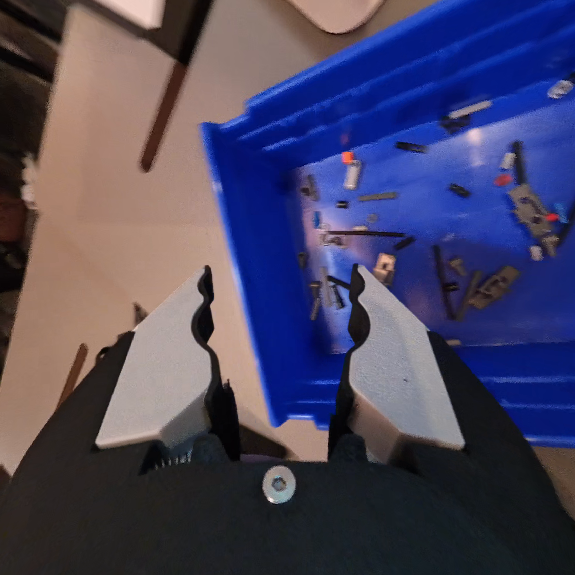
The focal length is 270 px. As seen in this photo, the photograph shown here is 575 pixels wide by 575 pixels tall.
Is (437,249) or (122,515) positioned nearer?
(122,515)

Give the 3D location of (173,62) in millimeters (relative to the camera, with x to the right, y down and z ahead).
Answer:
(-117, -229, 284)

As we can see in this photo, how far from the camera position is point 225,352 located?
1.067 feet

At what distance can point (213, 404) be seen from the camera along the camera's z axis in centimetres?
7.0

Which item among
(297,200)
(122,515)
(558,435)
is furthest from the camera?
(297,200)

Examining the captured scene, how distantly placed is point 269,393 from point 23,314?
0.553 meters

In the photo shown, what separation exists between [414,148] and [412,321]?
0.184m

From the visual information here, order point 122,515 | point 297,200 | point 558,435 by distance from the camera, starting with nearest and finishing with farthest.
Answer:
point 122,515 < point 558,435 < point 297,200

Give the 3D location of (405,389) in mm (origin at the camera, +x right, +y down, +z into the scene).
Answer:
(31, 27, 70)

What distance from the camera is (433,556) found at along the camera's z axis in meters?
0.040

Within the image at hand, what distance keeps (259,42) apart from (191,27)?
0.258ft

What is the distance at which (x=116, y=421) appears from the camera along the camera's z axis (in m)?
0.062

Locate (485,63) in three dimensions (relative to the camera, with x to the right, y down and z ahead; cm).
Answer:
(11.2, -12.7, 16.1)

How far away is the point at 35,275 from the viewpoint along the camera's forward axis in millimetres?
450

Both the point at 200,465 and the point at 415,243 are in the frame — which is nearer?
the point at 200,465

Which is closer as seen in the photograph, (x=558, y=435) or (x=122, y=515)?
(x=122, y=515)

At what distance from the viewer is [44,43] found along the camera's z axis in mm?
1348

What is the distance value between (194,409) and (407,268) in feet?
0.721

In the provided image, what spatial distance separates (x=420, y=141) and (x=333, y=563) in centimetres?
25.8

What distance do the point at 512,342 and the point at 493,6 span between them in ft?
0.697

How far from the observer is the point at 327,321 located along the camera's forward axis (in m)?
0.272

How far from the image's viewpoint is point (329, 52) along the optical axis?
23.5 cm

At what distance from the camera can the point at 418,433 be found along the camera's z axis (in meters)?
0.061
